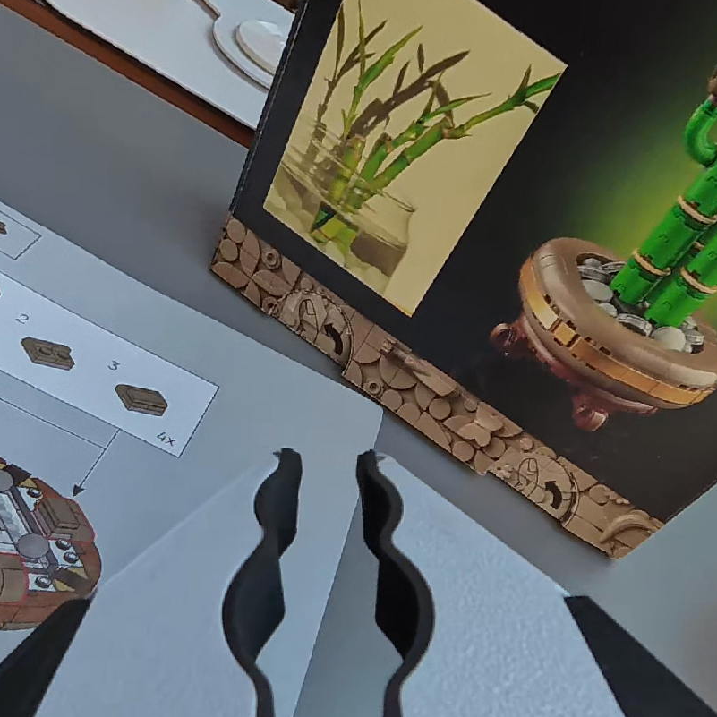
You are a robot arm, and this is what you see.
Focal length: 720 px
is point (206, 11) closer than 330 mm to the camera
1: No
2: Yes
1
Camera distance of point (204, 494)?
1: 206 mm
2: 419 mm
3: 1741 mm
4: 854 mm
1
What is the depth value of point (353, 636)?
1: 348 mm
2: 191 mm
2
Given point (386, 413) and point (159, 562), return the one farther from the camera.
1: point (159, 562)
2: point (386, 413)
2
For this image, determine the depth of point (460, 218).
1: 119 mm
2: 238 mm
2
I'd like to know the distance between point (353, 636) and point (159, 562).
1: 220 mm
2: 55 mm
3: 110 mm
3
